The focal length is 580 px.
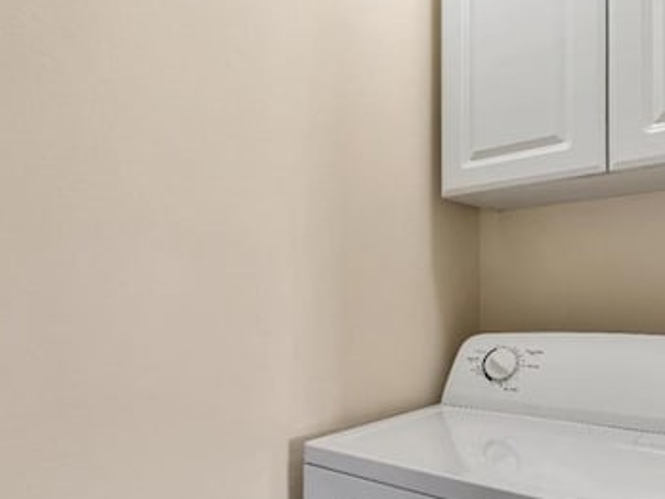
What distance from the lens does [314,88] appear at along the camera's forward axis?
3.98 feet

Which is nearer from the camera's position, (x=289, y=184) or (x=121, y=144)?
(x=121, y=144)

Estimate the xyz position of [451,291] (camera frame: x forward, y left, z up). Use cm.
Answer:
(162, -33, -12)

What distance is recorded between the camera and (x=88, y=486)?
795 millimetres

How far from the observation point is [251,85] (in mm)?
1080

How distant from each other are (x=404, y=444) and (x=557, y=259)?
792mm

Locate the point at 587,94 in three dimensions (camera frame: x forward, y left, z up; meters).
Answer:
(1.26, -0.53, 0.32)

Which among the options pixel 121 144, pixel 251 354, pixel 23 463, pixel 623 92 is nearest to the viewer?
pixel 23 463

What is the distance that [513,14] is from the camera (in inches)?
54.5

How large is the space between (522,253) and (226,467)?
1074 mm

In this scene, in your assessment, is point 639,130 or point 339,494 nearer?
point 339,494

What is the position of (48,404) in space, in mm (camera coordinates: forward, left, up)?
(759, 389, -212)

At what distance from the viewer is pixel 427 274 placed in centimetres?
152

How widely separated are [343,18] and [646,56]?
0.61 metres

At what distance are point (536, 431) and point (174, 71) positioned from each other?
99 centimetres

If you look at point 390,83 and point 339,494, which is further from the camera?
point 390,83

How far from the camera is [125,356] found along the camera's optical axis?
33.4 inches

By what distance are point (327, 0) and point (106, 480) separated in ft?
3.34

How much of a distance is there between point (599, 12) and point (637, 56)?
5.1 inches

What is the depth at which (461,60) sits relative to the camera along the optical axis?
4.81ft

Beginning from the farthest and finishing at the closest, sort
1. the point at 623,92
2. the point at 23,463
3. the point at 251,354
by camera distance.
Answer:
the point at 623,92 > the point at 251,354 > the point at 23,463

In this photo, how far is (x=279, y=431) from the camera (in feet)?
3.53

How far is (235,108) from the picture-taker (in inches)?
41.2
